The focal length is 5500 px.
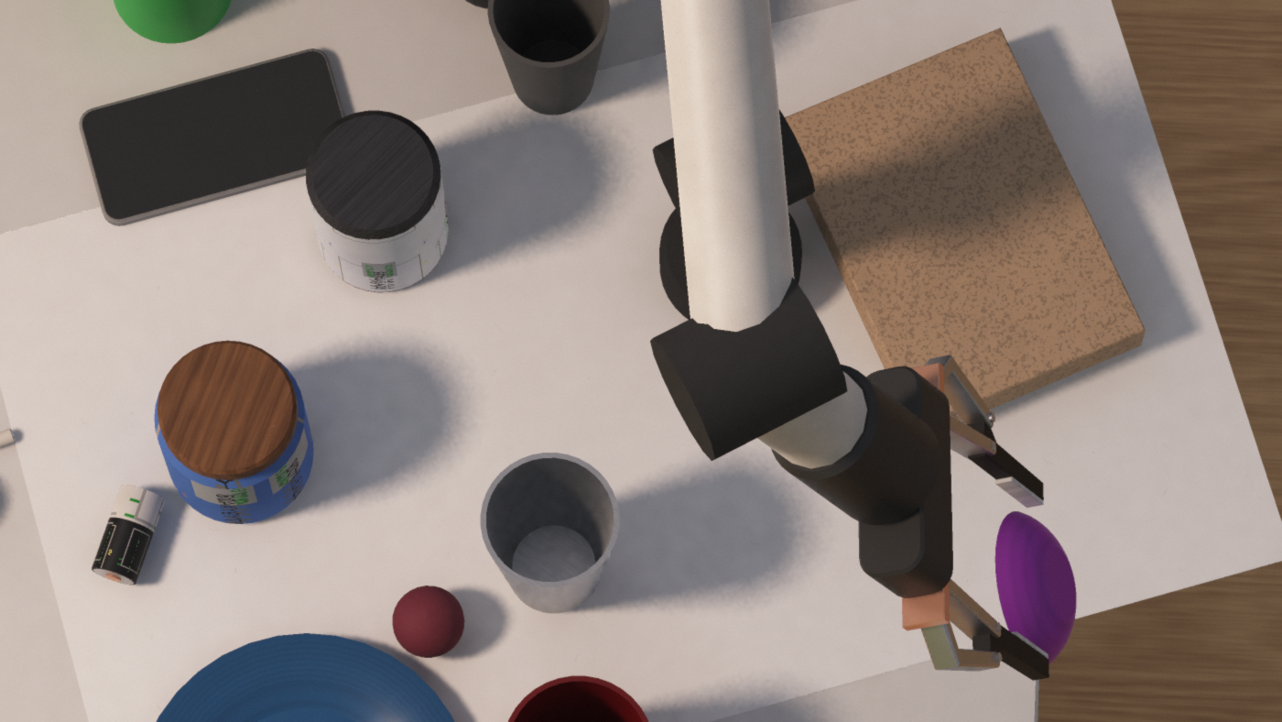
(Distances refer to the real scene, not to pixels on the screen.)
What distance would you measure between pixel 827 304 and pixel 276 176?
32.0cm

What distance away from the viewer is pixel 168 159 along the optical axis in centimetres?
310.9

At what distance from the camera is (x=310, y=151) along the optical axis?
3.007 meters

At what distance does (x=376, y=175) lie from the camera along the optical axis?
2.999 meters

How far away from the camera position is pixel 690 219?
2390 mm

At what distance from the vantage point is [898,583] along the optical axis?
2.516m

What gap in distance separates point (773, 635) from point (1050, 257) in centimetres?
26.2

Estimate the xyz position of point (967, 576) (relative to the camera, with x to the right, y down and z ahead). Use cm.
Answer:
(18.1, 12.0, 304.9)

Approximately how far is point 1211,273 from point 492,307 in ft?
2.791

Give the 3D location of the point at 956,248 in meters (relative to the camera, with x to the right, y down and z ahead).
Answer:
(0.176, -0.063, 3.068)

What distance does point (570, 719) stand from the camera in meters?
3.016

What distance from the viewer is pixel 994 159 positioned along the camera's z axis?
10.111 feet

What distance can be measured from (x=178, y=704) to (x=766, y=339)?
2.400ft

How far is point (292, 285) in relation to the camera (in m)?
3.097

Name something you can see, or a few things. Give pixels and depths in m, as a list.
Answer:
- phone (209, 136): 3.113 m
- cup (550, 529): 3.054 m
